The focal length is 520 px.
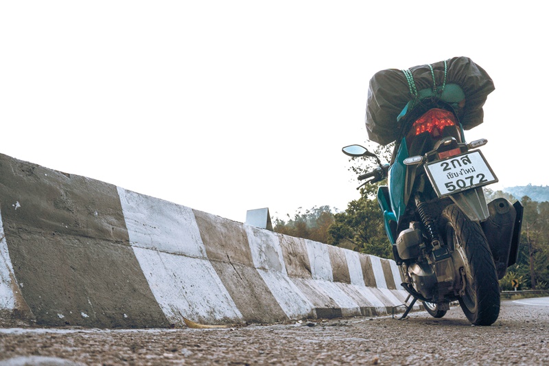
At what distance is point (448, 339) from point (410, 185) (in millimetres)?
1653

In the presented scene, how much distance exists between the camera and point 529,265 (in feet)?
141

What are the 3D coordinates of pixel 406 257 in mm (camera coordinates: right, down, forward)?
(986, 553, 3877)

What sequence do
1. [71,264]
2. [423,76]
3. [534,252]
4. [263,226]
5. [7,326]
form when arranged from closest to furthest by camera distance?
1. [7,326]
2. [71,264]
3. [423,76]
4. [263,226]
5. [534,252]

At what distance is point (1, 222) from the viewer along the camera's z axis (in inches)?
93.4

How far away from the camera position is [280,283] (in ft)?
14.9

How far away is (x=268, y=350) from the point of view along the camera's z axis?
187 cm

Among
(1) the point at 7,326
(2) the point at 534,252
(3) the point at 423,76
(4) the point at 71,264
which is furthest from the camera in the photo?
(2) the point at 534,252

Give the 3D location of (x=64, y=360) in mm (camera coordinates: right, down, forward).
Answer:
(-525, 443, 1301)

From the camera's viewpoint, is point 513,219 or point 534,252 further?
point 534,252

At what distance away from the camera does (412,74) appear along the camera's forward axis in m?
3.99

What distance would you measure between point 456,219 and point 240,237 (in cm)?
175

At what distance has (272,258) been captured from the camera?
15.6 feet

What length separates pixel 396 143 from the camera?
14.1 ft

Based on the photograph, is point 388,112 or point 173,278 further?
point 388,112

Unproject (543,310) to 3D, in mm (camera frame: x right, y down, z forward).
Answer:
(3604, 1708, 6949)

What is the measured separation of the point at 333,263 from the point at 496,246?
8.98 feet

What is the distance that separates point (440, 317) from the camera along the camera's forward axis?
4906mm

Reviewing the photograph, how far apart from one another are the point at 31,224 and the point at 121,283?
1.80 ft

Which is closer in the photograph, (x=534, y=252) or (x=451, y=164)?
(x=451, y=164)

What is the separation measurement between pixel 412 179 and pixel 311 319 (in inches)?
56.4

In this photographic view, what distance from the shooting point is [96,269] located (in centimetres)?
268

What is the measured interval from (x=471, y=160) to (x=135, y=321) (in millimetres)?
2375
